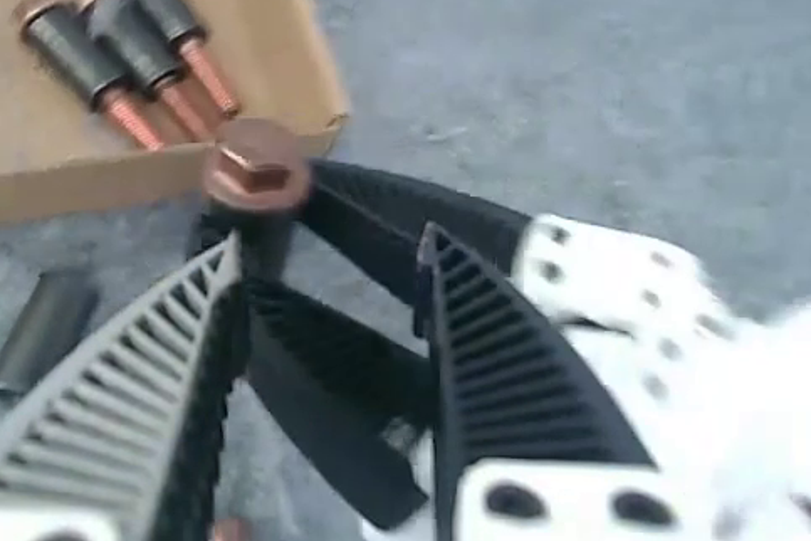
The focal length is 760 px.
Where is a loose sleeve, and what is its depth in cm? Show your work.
Pixel: (42, 331)
Endpoints: (11, 401), (82, 267)
Apparent span = √((82 - 11)² + (401 - 267)²) = 152 px
Real span ≈ 4.1 cm
Depth = focal length × real span / apparent span = 760 × 4.1 / 152 = 20.5 cm
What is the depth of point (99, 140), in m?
0.24
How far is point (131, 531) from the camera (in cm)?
7.6
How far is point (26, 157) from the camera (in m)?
0.23
